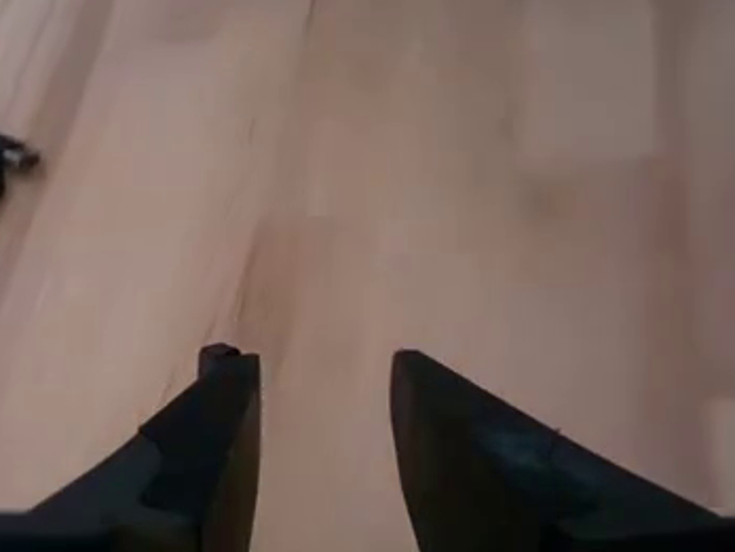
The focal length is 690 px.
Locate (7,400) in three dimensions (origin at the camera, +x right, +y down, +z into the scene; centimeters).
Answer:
(-13.9, 4.8, 24.7)

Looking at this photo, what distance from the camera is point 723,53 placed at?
246mm

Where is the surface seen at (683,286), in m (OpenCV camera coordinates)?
(0.090, 0.003, 0.211)

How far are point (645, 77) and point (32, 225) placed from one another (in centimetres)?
25.3

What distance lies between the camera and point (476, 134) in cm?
25.5

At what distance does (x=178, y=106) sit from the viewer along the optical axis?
303mm

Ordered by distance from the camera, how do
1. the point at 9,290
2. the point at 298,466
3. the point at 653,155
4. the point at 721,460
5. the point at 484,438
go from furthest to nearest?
the point at 9,290 > the point at 653,155 > the point at 298,466 > the point at 721,460 > the point at 484,438

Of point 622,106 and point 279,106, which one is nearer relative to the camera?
point 622,106

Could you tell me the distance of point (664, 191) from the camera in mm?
227

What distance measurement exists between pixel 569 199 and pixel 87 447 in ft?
0.60

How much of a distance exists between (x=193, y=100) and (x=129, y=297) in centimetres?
10.0

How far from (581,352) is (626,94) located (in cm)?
9.7

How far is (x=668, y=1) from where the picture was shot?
10.35 inches

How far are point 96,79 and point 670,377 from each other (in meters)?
0.28

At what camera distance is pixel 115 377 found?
241 millimetres

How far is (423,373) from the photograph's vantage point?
0.318 feet

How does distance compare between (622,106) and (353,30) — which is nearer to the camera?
(622,106)

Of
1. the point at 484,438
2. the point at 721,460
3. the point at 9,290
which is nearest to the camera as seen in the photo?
the point at 484,438

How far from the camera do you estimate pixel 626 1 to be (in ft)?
0.88

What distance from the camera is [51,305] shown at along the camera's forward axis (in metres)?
0.27

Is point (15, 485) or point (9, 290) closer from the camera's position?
point (15, 485)

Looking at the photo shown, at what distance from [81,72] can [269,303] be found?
7.30 inches

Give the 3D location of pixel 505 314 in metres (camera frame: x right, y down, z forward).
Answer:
(0.042, 0.012, 0.219)
